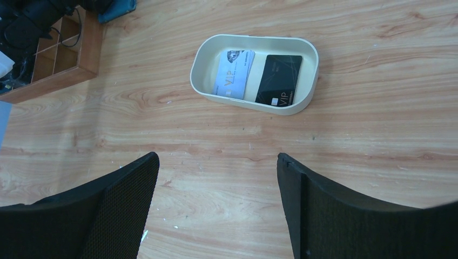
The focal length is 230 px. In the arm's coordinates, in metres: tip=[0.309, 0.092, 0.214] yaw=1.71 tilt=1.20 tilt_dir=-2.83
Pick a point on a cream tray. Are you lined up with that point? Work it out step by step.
Cream tray: pixel (254, 38)
Where the gripper would land if it went straight down: (279, 180)
Offset right in the picture ≈ -0.015 m
Offset up in the picture ≈ 0.204 m
Picture right, in the arm's axes = (cos(yaw), sin(yaw)) = (cos(1.71), sin(1.71)) = (-0.139, 0.990)
Picture up, in the arm's axes = (-sin(yaw), cos(yaw)) = (-0.990, -0.139)
Move = offset right × picture right + offset up × picture up = -0.015 × (-0.139, 0.990) + 0.204 × (-0.990, -0.139) = (-0.200, -0.043) m
Goal = tip + move = (0.309, 0.092) + (-0.200, -0.043) = (0.109, 0.049) m
Length of the move = √((-0.200)² + (-0.043)²) = 0.205 m
Lined up (within 0.02 m)? 0.205 ≥ 0.02, so no
